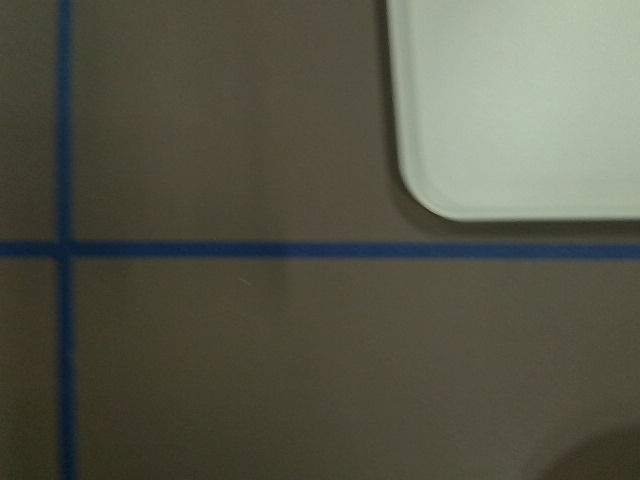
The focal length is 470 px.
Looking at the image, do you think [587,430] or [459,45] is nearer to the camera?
[587,430]

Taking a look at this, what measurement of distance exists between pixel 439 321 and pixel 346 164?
4.42 inches

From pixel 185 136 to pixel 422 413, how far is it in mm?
224

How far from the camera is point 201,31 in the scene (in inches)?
12.05

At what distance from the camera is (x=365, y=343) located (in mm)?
280

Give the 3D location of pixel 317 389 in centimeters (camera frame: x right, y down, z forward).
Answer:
(-0.2, 8.7, 27.6)

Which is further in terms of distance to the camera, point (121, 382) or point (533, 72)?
point (533, 72)

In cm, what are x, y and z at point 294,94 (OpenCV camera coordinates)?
(-1.7, -9.5, 29.9)

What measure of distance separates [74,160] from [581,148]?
32.1 cm

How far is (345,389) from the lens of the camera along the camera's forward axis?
0.907 feet

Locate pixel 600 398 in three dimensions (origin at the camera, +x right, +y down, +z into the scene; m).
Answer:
(0.167, 0.093, 0.276)

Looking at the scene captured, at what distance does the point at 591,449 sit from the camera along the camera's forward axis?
0.891 ft

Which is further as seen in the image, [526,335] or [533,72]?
[533,72]

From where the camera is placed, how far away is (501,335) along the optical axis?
0.281 metres

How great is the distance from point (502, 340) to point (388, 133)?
0.476ft

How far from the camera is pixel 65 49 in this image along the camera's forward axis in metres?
0.302

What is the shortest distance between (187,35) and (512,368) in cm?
29.4

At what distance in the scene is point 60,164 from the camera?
29.2 centimetres

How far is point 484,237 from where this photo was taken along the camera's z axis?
0.945 ft

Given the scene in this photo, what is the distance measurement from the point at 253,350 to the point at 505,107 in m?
0.220

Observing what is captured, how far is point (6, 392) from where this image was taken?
10.78 inches
